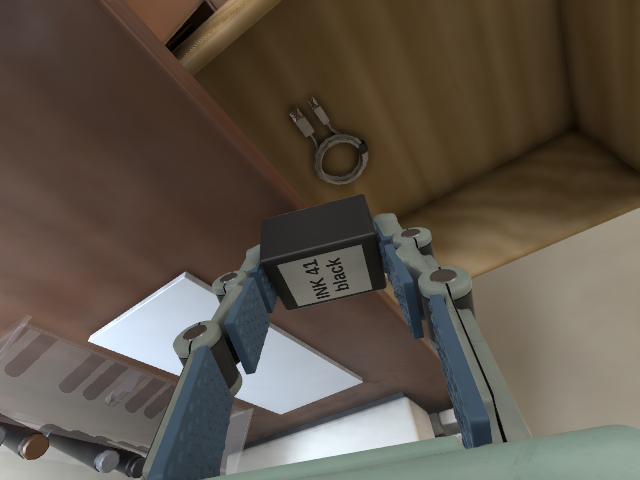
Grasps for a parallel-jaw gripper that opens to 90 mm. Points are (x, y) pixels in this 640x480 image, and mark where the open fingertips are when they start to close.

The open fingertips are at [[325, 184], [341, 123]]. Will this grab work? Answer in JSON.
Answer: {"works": true}

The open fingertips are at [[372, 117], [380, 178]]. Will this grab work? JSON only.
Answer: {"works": false, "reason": "misses"}

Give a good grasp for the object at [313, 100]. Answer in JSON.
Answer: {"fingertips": [[307, 160], [369, 140]]}

